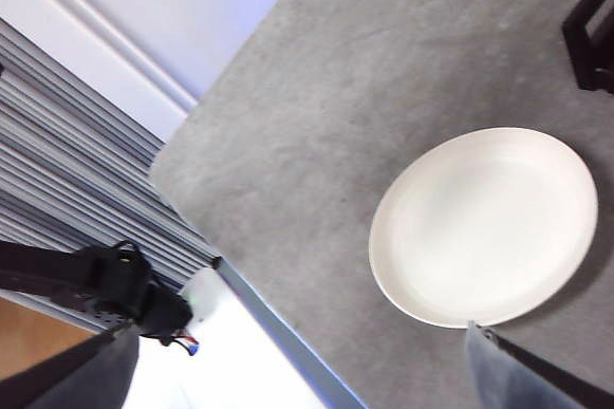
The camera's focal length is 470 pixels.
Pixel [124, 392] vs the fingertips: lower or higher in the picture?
Lower.

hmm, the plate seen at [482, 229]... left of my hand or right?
Right.

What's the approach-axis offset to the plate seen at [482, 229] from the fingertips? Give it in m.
0.296 meters.

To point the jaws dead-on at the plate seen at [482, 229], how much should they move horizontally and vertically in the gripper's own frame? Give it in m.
Right: 0.155 meters; down: 0.076 meters.

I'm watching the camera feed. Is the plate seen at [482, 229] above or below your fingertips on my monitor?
Above.

